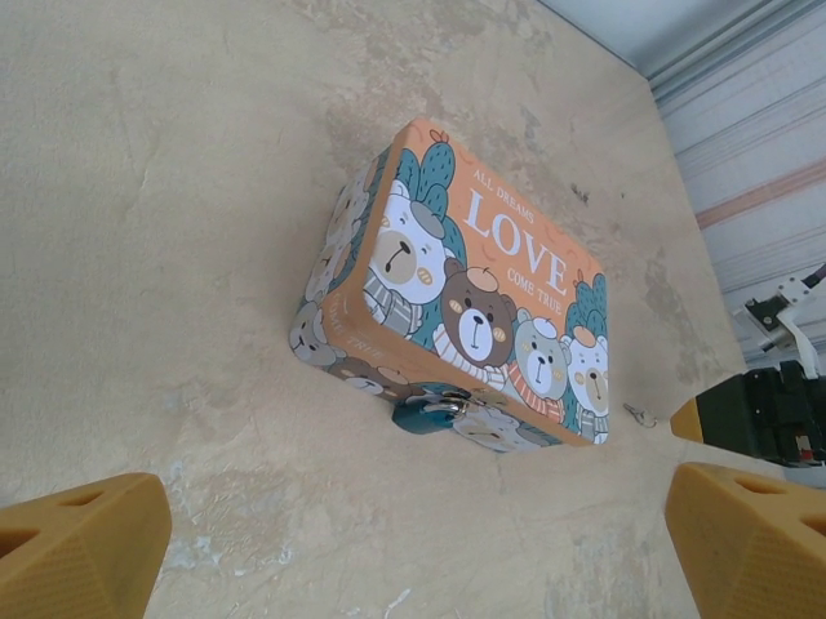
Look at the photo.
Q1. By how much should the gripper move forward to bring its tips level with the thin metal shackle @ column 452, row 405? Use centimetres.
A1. 14.5 cm

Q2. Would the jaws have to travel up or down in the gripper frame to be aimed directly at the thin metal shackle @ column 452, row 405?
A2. down

